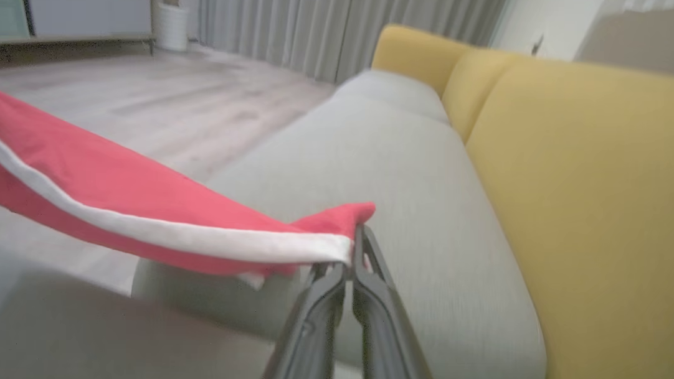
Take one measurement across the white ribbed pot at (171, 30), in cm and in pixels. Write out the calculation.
Physical size ≈ 35.7 cm
Edges: (170, 49), (174, 6)
Size in the image = √((174 - 170)² + (49 - 6)²) = 43 px
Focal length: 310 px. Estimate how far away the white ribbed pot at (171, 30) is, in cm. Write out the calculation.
Depth = focal length · physical size / size in the image = 310 · 35.7 / 43 = 257.4 cm
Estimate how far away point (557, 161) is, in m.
0.588
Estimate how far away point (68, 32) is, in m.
1.779
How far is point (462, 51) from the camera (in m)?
2.226
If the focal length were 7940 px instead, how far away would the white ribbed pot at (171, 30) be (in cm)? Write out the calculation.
Depth = focal length · physical size / size in the image = 7940 · 35.7 / 43 = 6592.0 cm
